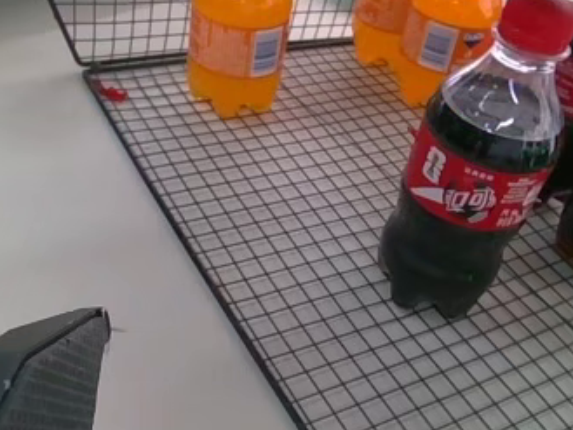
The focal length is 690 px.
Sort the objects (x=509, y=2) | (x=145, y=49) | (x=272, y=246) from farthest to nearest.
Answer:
(x=145, y=49) > (x=272, y=246) > (x=509, y=2)

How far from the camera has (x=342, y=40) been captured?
562 mm

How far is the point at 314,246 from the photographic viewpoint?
1.222 ft

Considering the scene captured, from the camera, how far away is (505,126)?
27.9 centimetres

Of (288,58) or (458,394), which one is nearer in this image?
(458,394)

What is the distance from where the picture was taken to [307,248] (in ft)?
1.21

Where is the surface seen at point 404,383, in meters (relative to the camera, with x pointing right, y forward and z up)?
(0.055, 0.310, -0.078)

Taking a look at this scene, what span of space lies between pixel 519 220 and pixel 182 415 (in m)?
0.17

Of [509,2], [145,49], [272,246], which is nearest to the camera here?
[509,2]

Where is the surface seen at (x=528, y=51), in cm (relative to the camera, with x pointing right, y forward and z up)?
(9.3, 27.1, 6.2)

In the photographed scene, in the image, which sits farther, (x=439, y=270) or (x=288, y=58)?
(x=288, y=58)

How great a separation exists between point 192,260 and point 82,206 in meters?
0.07

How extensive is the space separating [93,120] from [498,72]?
24.9 centimetres

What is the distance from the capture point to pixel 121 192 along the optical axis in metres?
0.38

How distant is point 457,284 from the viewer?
32.4 centimetres

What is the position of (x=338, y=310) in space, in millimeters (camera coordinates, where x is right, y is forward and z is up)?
(26, 339, -48)

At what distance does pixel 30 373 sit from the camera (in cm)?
7.6

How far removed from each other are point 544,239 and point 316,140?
154 millimetres

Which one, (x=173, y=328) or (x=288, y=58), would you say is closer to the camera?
(x=173, y=328)

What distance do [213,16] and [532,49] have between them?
20.3cm

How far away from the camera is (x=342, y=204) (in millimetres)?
405

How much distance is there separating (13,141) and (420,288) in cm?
24.4

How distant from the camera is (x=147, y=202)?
377 millimetres
